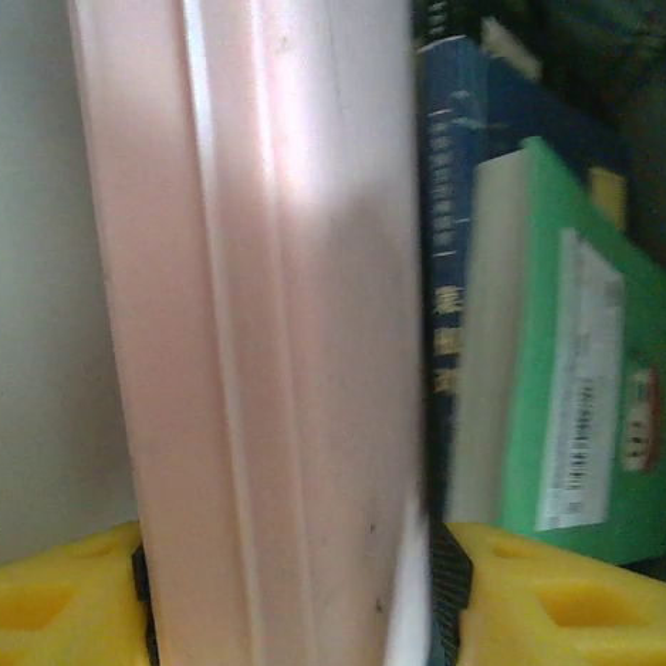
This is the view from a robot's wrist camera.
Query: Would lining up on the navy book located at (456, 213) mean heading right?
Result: Yes
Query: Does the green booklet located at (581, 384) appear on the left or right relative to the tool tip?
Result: right
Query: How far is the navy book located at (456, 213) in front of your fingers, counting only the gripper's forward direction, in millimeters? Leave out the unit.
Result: 52
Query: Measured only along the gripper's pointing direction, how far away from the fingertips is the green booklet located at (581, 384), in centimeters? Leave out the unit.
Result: 4.0
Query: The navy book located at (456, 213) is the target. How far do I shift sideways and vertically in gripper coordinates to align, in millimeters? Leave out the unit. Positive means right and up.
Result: [33, 44]
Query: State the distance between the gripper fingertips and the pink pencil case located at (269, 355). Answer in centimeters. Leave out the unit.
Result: 4.3
